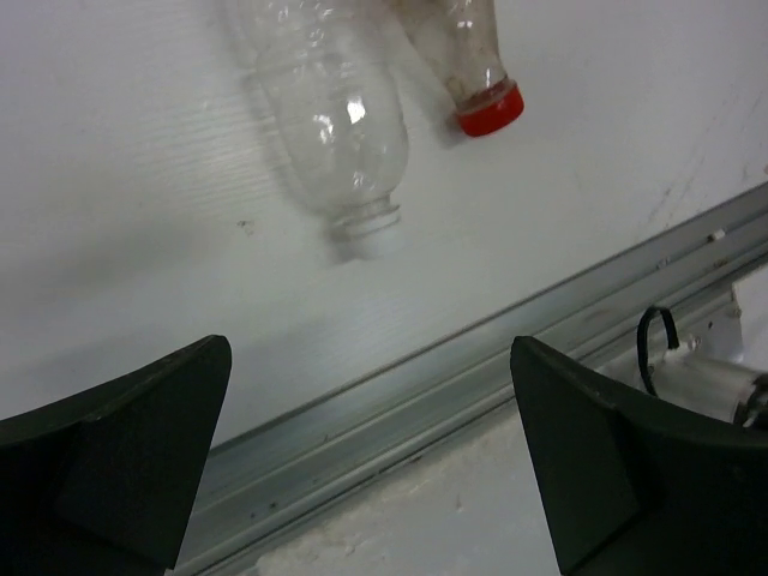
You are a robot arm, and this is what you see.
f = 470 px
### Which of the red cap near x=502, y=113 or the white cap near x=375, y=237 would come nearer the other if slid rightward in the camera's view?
The white cap.

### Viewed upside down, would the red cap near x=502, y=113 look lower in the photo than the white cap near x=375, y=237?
Yes.

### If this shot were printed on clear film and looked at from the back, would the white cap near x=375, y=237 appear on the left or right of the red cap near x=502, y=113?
Right.

